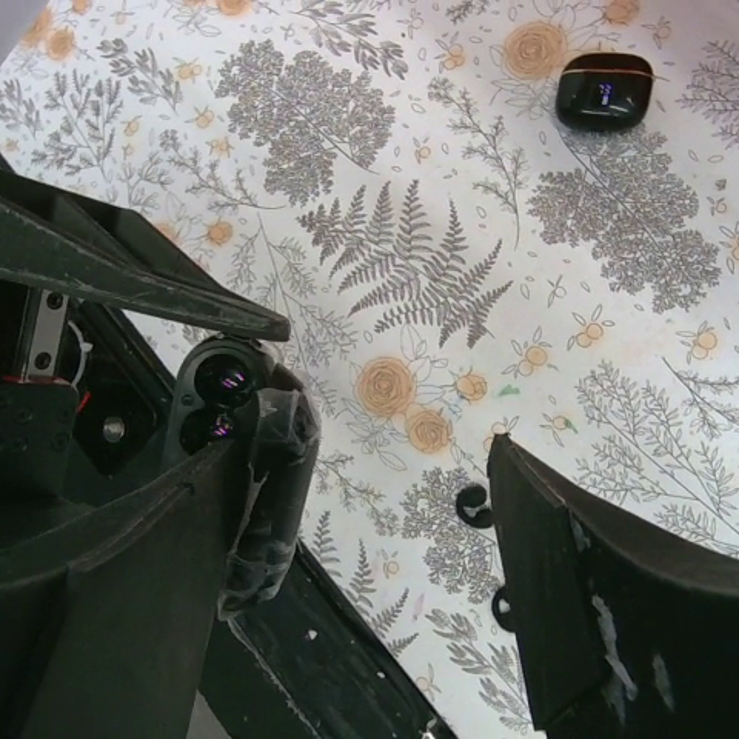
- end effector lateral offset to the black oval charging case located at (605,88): right: 0.139 metres
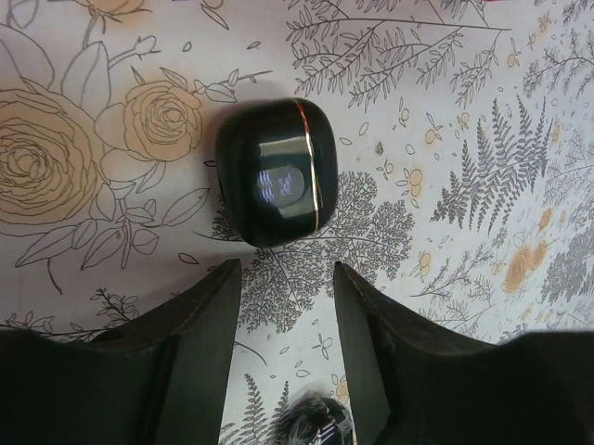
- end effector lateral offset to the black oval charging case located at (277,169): left: 0.003 metres
